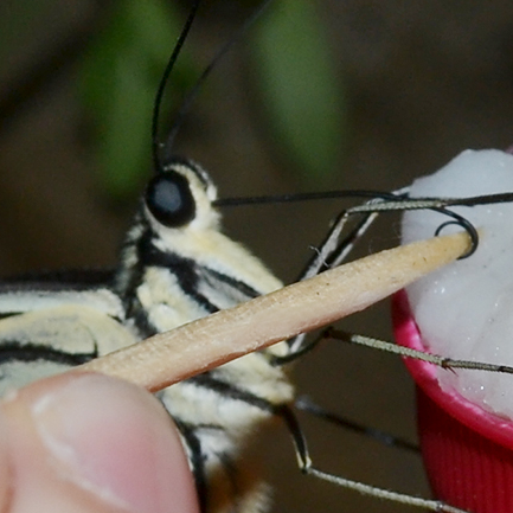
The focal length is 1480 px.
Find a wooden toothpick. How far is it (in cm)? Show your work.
Location: (276, 315)
Edge pixels: (77, 369), (468, 241)
Span in the image = √((468 − 77)² + (369 − 241)²) = 411 px
Real span ≈ 1.9 cm
Distance = focal length × real span / span in the image = 1480 × 1.9 / 411 = 6.8 cm
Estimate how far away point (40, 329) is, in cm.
9.1
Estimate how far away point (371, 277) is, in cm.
6.9
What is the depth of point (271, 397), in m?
0.088
